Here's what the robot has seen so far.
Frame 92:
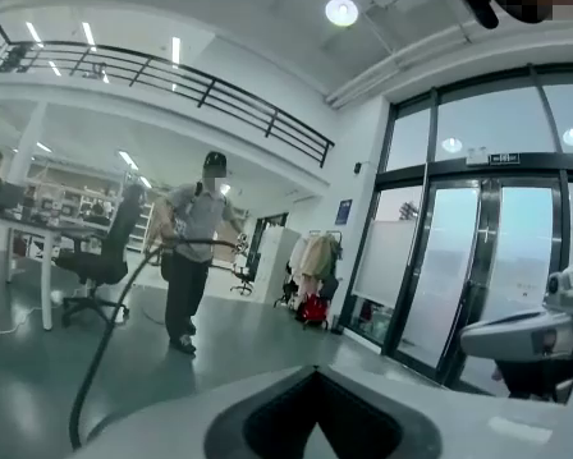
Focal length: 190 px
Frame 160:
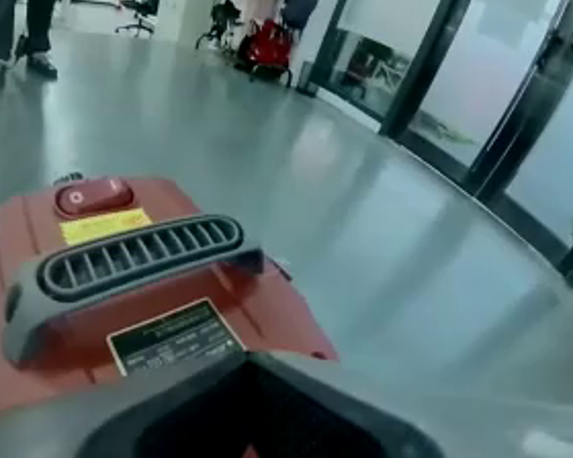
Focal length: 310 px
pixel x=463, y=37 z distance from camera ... 1.6 m
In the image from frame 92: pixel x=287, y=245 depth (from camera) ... 3.8 m
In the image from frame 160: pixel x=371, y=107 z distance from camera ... 2.3 m
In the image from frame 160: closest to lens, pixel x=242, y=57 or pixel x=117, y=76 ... pixel x=117, y=76
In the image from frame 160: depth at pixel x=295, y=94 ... 2.3 m
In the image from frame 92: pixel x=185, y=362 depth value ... 1.1 m
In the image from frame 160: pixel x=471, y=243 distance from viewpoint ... 1.3 m
